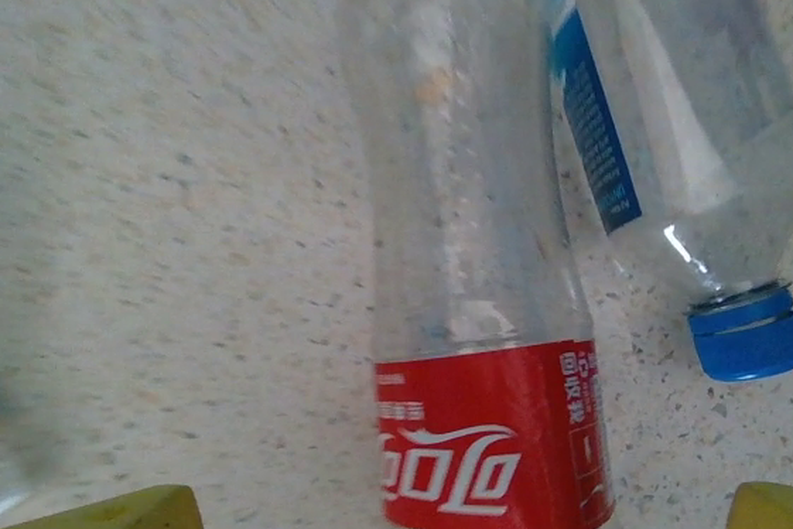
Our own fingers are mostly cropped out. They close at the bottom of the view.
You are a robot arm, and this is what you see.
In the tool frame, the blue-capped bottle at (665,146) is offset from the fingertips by 0.05 meters right, 0.05 meters up and 0.08 meters forward.
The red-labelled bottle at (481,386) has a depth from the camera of 0.13 meters.
